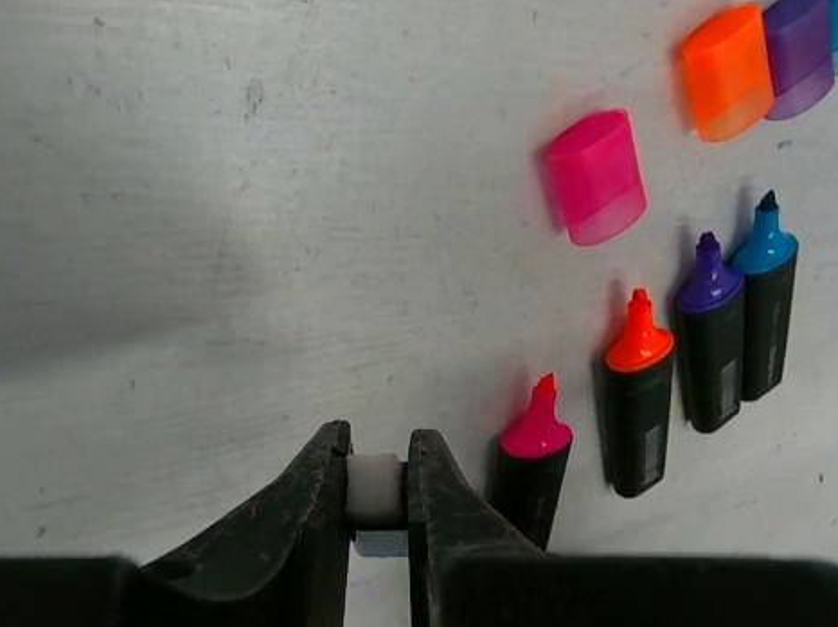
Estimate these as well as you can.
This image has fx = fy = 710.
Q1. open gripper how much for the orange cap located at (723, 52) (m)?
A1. 0.025 m

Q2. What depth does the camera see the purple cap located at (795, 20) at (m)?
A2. Maybe 0.207 m.

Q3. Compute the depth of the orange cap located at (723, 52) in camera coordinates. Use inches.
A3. The depth is 7.8 in.

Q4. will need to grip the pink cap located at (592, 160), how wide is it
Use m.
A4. Something like 0.025 m.

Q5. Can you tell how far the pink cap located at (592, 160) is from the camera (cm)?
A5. 19.1 cm or so.

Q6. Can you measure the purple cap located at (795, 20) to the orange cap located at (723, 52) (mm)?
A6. Roughly 30 mm.

